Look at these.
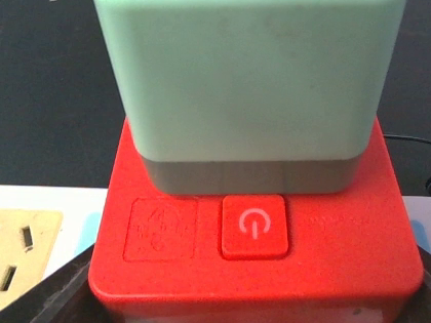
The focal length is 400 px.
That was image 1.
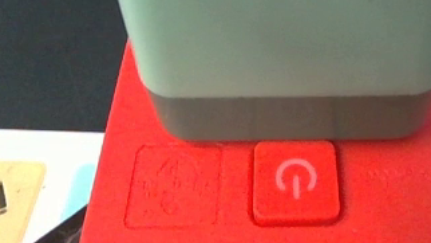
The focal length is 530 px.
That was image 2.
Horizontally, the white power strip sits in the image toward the left.
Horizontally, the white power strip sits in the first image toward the left.
